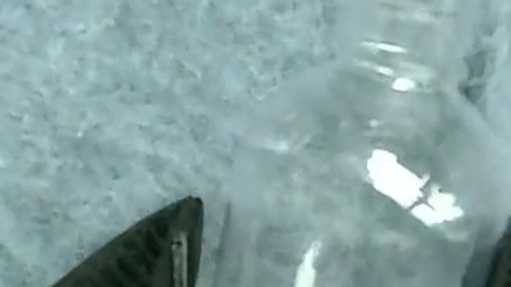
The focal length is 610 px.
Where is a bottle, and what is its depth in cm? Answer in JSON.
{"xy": [367, 218], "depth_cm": 11.4}
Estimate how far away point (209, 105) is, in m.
0.11
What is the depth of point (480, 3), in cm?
10.8
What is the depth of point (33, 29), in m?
0.11
